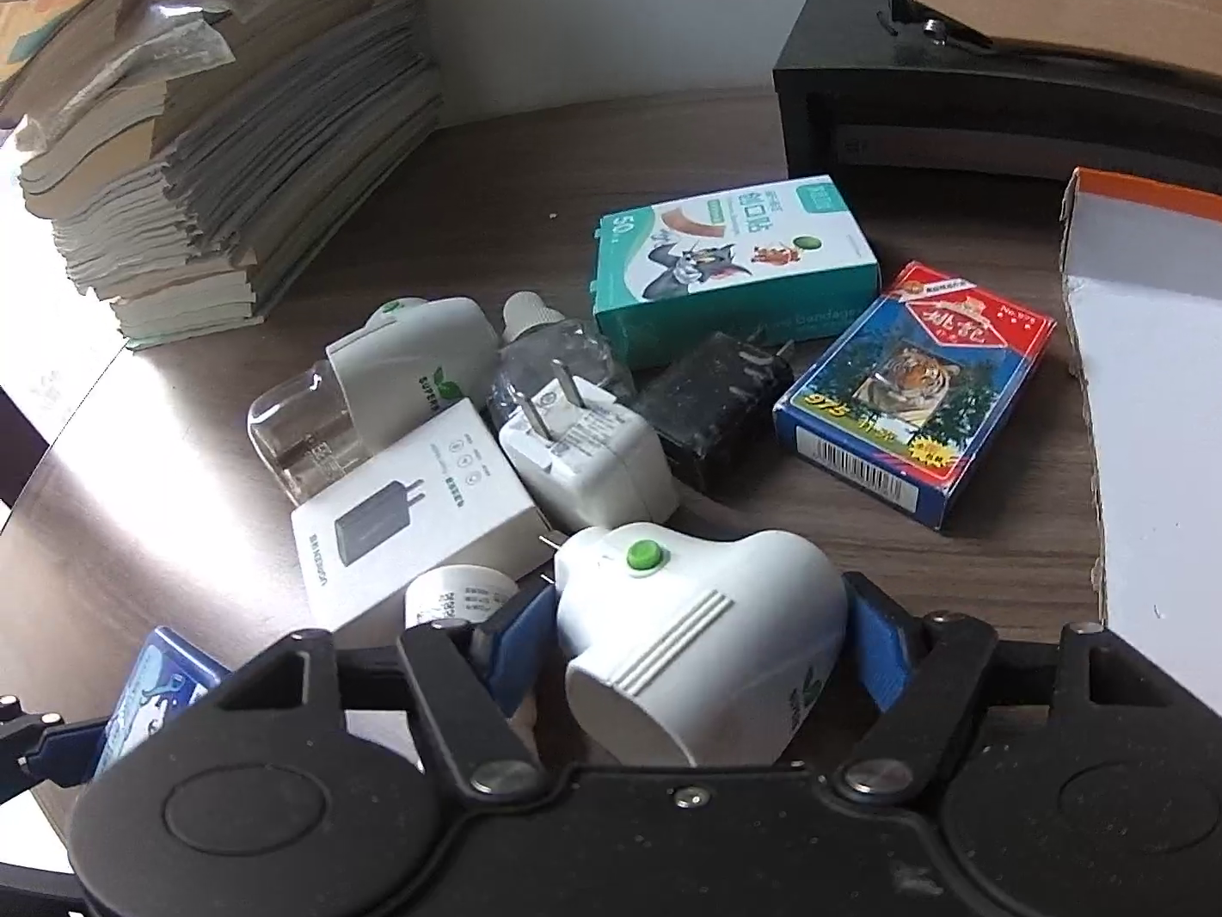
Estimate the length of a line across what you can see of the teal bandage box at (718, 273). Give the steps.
Real size ≈ 9.8 cm
Edges: (594, 294), (869, 248)
Size in pixels = √((869 − 594)² + (294 − 248)²) = 279 px
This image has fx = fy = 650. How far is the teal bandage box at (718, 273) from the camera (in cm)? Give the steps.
Depth = focal length × real size / size in pixels = 650 × 9.8 / 279 = 22.8 cm
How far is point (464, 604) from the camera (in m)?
0.146
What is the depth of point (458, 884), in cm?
4.1
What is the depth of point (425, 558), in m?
0.164
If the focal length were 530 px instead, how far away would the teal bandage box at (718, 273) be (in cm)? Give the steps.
Depth = focal length × real size / size in pixels = 530 × 9.8 / 279 = 18.6 cm
